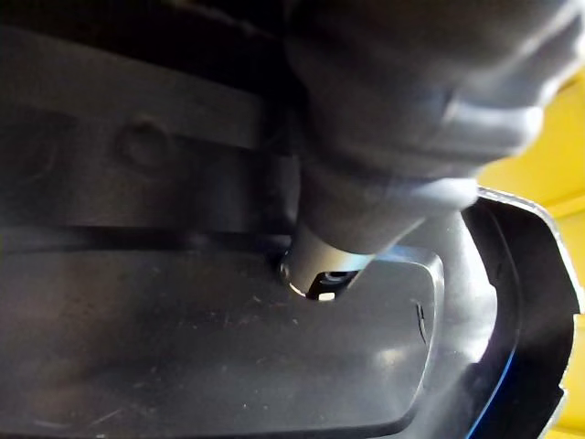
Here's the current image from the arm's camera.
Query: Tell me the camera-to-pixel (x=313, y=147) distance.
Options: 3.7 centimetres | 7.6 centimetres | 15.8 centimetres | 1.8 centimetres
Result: 7.6 centimetres
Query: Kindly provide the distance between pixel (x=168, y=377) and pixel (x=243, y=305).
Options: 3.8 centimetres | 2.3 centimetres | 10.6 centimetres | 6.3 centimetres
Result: 3.8 centimetres
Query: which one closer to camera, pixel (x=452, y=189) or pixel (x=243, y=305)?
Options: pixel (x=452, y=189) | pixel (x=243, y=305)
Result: pixel (x=452, y=189)
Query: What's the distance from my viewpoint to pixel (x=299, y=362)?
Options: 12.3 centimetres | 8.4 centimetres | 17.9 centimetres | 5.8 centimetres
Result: 12.3 centimetres
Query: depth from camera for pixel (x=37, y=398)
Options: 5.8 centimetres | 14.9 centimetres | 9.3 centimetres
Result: 9.3 centimetres
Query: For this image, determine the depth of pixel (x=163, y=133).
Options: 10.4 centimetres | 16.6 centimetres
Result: 10.4 centimetres
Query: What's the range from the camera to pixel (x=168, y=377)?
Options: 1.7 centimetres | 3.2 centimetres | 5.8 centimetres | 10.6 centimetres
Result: 10.6 centimetres
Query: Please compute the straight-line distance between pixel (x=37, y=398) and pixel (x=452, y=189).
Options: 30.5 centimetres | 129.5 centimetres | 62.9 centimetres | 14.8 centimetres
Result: 14.8 centimetres
